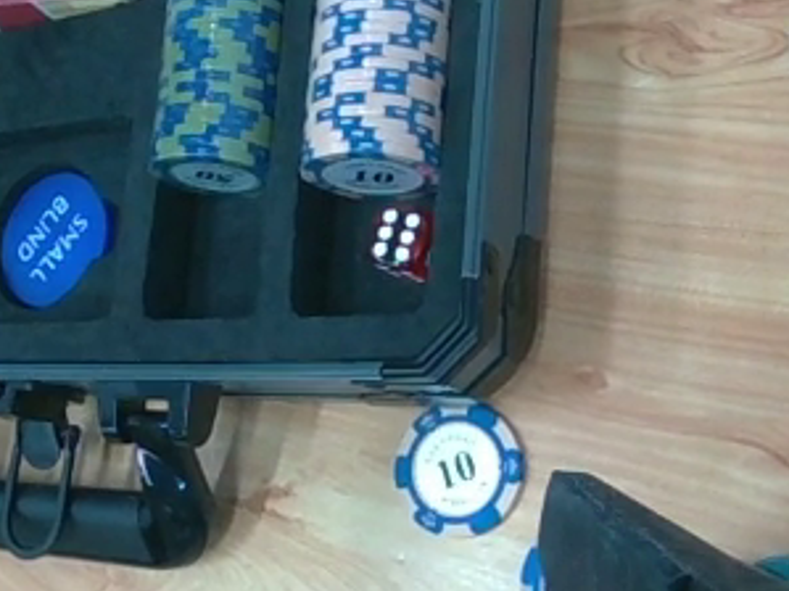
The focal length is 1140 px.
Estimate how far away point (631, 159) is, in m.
0.33
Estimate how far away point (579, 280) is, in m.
0.33
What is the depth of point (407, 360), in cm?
29.3
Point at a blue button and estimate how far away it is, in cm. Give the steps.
Location: (56, 241)
Endpoints: (5, 284), (97, 192)
Size in pixels = sqrt((97 - 5)^2 + (284 - 192)^2) = 130 px
Real size: about 4.8 cm
Distance = focal length * real size / size in pixels = 1140 * 4.8 / 130 = 42.1 cm
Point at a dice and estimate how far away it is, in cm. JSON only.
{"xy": [405, 222], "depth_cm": 30.7}
